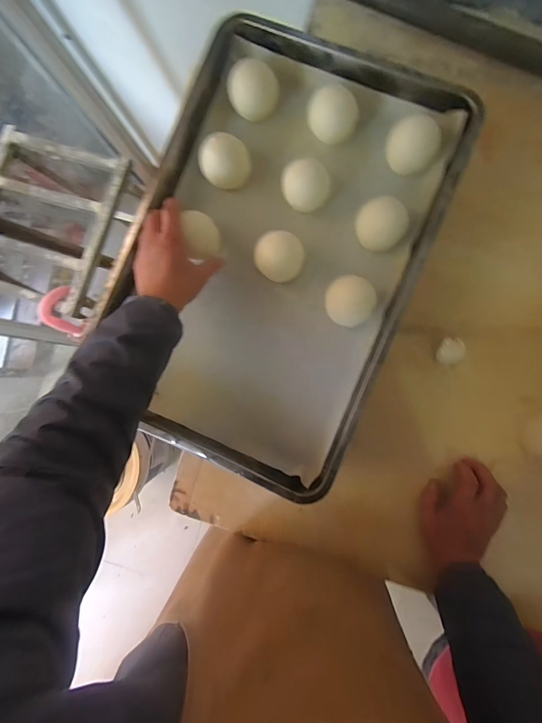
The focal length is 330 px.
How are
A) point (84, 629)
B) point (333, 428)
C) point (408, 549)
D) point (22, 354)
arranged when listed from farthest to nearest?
point (22, 354) → point (84, 629) → point (408, 549) → point (333, 428)

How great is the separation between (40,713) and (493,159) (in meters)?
0.765

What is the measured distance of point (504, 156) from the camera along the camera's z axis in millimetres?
521

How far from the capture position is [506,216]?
0.527 meters

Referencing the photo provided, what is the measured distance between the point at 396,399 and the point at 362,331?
5.15 inches

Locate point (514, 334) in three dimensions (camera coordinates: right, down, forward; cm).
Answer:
(38.3, -4.1, 50.9)

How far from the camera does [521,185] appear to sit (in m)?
0.524

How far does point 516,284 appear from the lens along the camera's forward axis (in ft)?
1.694

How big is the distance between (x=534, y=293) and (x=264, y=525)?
55.6cm

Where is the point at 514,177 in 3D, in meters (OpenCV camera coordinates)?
(0.396, -0.297, 0.525)

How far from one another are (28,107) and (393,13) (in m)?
0.878

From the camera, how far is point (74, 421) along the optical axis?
1.084 ft

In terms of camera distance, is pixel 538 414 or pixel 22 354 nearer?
pixel 538 414

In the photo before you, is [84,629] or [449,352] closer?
[449,352]

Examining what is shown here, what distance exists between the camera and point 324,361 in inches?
18.97

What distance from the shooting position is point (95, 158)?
2.090ft

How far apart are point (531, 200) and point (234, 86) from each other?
0.494 meters

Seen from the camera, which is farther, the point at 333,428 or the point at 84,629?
the point at 84,629

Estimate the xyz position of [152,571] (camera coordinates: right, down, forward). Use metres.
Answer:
(-0.473, 0.846, 1.371)

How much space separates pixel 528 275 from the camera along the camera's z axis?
513 millimetres

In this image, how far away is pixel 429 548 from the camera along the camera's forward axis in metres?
0.497

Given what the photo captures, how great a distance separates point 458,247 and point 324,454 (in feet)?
1.296

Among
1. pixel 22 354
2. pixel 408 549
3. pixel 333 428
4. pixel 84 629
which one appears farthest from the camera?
pixel 22 354
